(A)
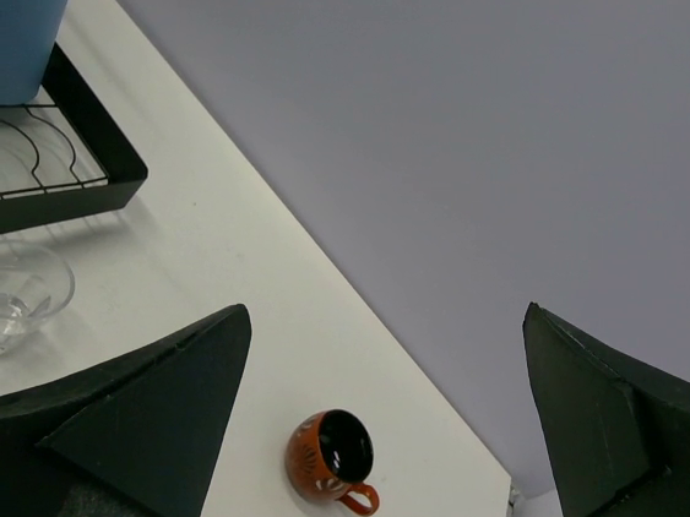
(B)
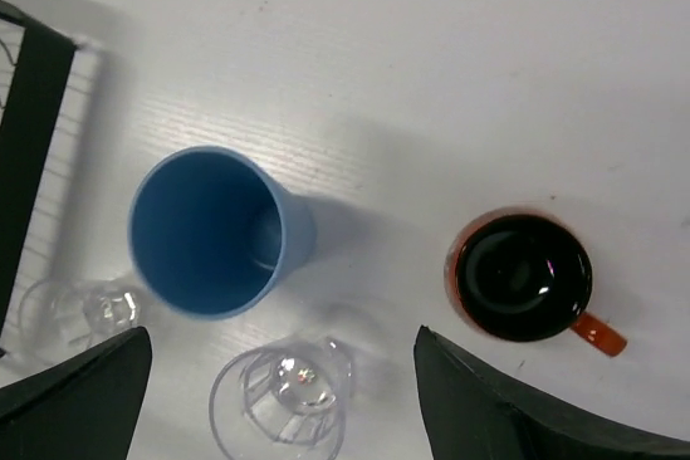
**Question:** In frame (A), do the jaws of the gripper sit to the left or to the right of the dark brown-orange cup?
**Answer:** Right.

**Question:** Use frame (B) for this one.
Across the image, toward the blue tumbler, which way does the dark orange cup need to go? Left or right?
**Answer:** Left.

